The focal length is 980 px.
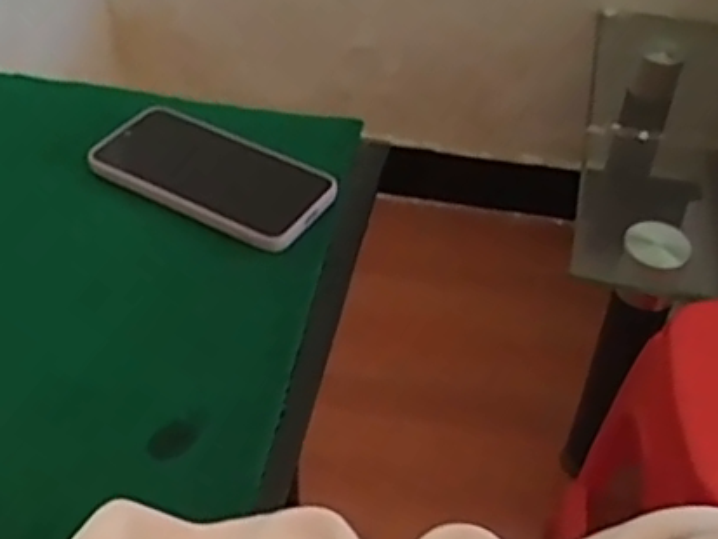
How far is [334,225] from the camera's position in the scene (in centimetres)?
63.2

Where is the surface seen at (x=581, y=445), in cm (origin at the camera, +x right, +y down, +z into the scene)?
(29.4, 23.3, 128.1)

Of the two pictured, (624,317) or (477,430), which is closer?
(624,317)

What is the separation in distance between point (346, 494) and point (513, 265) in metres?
0.427

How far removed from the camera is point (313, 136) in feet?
2.272

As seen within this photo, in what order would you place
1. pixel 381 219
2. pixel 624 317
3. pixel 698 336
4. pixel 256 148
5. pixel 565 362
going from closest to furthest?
1. pixel 256 148
2. pixel 698 336
3. pixel 624 317
4. pixel 565 362
5. pixel 381 219

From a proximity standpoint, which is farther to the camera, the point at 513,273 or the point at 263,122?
the point at 513,273

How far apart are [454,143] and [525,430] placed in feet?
1.659

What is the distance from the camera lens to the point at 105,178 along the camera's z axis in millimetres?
656

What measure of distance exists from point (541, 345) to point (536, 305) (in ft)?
0.201

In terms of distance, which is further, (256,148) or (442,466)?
(442,466)

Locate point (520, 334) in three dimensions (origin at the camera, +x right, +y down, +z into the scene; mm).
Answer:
(245, 99, 1473)

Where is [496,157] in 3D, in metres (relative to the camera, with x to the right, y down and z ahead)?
(0.237, -0.193, 1.669)

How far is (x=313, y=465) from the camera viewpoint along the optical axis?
1.451 m

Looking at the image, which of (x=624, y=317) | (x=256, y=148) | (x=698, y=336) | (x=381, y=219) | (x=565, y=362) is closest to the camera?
(x=256, y=148)

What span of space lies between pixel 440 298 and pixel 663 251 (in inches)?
18.54

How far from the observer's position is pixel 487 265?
1512mm

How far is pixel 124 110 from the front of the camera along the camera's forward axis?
71.2 cm

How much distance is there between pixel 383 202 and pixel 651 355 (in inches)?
28.05

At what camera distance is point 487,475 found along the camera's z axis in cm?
147.2

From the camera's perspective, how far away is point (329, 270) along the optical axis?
0.609 meters

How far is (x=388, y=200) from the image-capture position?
1711mm

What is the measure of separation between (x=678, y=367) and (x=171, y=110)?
25.47 inches
